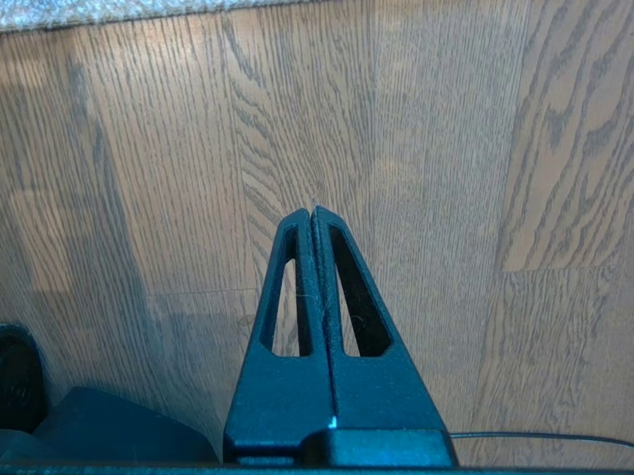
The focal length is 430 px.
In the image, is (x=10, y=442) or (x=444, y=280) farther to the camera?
(x=444, y=280)

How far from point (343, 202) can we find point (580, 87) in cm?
22.2

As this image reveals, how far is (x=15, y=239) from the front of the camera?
413 millimetres

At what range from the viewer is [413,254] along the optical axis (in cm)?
43.9

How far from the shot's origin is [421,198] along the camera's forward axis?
1.361ft

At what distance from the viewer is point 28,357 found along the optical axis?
445mm

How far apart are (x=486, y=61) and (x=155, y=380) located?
47.8 centimetres

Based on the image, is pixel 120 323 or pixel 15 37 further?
pixel 120 323

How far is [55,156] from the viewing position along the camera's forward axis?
14.99 inches

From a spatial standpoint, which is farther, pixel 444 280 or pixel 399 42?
pixel 444 280

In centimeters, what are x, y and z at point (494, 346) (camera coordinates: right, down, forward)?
(19.6, 12.2, 49.2)

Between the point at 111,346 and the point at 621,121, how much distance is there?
559mm

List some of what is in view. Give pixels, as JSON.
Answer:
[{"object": "thin cable", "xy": [565, 437]}]

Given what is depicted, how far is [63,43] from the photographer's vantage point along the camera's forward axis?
34.2 centimetres

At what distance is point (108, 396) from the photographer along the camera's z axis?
47.2cm

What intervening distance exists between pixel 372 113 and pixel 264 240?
0.157 m

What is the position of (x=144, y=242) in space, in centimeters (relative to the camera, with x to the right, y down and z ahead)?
(-17.5, 0.5, 42.1)

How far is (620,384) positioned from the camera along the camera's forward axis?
534 mm
